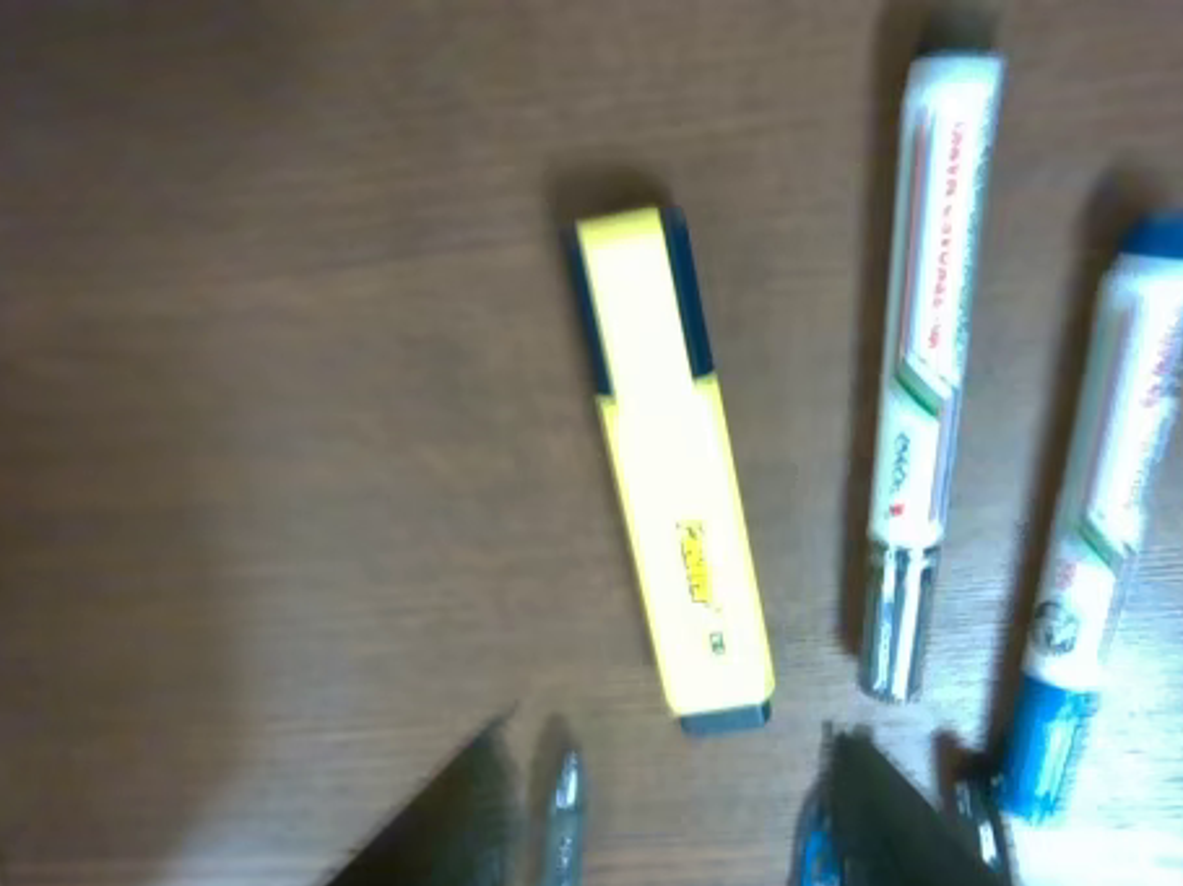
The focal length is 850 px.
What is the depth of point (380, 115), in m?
0.170
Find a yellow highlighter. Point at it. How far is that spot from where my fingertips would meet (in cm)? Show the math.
Where the fingertips would meet: at (671, 774), depth ≈ 9.5 cm
Yellow highlighter: at (633, 250), depth ≈ 16.0 cm
Forward = object depth - fingertip depth = 16.0 - 9.5 = 6.5 cm
Right of the fingertips ≈ -0.7 cm
Down from the fingertips ≈ -7.5 cm
Straight-line distance = √(forward² + right² + down²) = √(6.5² + (-0.7)² + (-7.5)²) = 9.9 cm
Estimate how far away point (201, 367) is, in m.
0.187
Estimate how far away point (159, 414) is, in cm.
19.0
